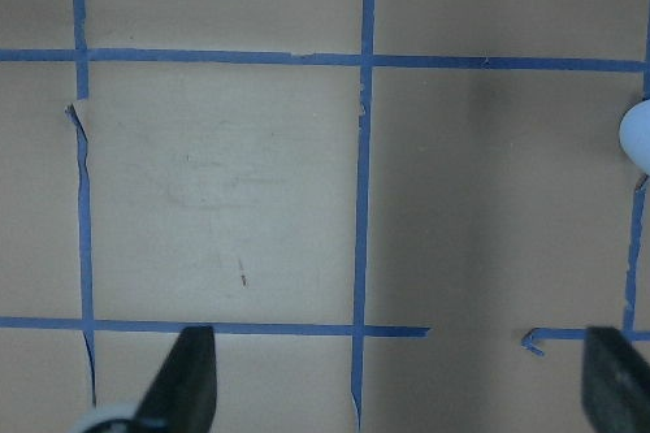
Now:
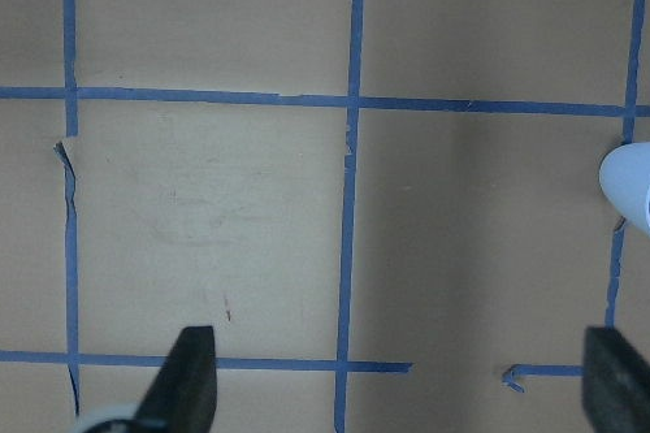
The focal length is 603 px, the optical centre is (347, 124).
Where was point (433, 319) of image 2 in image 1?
[451, 281]
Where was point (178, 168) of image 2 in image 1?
[190, 130]
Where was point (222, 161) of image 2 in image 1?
[235, 123]
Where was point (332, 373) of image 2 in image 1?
[348, 338]
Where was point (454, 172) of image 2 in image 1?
[470, 131]
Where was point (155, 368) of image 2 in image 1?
[170, 334]
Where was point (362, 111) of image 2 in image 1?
[375, 69]
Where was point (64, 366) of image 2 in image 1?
[79, 332]
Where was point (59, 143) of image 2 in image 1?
[70, 106]
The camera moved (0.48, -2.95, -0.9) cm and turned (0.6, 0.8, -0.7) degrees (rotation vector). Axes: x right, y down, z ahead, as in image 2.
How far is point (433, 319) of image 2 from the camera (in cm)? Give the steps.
Same point in image 1: (451, 281)
Lens distortion: small
Without the rotation = (451, 281) rotated by (-0.6, -0.8, 0.7) degrees = (441, 289)
Parallax in y = 289 - 319 = -30 px
Pixels from centre = 289 - 124 = 165 px
Depth = (focal length * move down - pixels from centre * move ahead) / parallax = (603 * (-2.95) - 165 * (-0.9)) / (-30) = (-1778.85 - (-148.5)) / (-30) = -1630.35 / (-30) = 54.3 cm
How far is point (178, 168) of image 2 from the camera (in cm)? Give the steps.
Same point in image 1: (190, 130)
Lens distortion: small
Without the rotation = (190, 130) rotated by (-0.6, -0.8, 0.7) degrees = (181, 134)
Parallax in y = 134 - 168 = -34 px
Pixels from centre = 134 - 124 = 10 px
Depth = (focal length * move down - pixels from centre * move ahead) / parallax = (603 * (-2.95) - 10 * (-0.9)) / (-34) = (-1778.85 - (-9)) / (-34) = -1769.85 / (-34) = 52.1 cm
